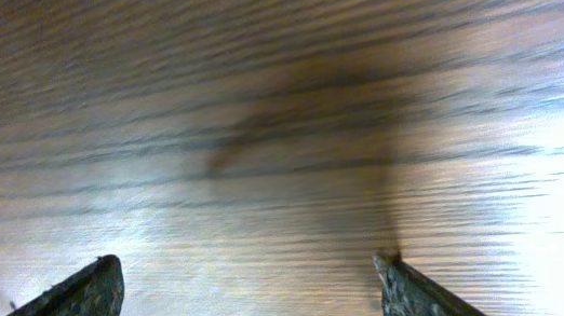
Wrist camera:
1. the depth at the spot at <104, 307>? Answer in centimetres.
The depth of the spot at <104, 307> is 8.2cm.
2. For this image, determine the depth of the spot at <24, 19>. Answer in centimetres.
The camera is separated from the spot at <24, 19> by 9.1cm.
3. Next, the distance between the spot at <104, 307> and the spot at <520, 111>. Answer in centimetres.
In the real scene, the spot at <104, 307> and the spot at <520, 111> are separated by 10.1cm, point to point.
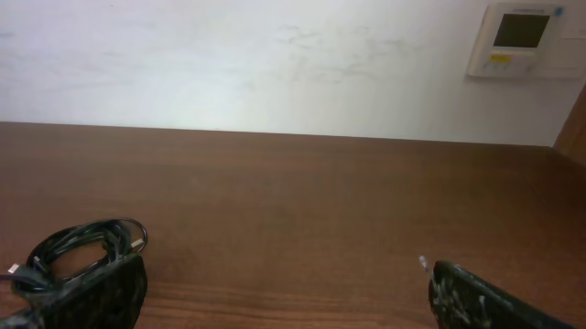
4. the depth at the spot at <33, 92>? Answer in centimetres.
The depth of the spot at <33, 92> is 59.5cm.
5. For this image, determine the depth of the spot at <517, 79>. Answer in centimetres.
The camera is separated from the spot at <517, 79> by 58.4cm.
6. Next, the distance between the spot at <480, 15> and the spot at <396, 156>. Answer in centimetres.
In the real scene, the spot at <480, 15> and the spot at <396, 156> are separated by 29.3cm, point to point.
